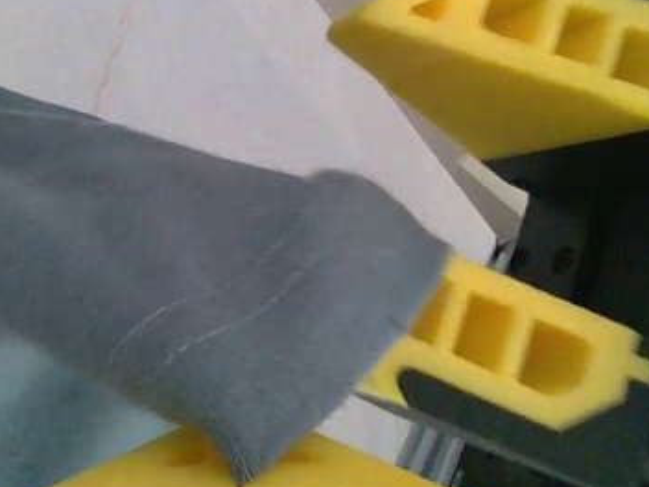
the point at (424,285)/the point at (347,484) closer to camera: The point at (347,484)
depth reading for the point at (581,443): 120 mm
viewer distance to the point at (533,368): 128 mm
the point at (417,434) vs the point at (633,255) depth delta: 344 mm
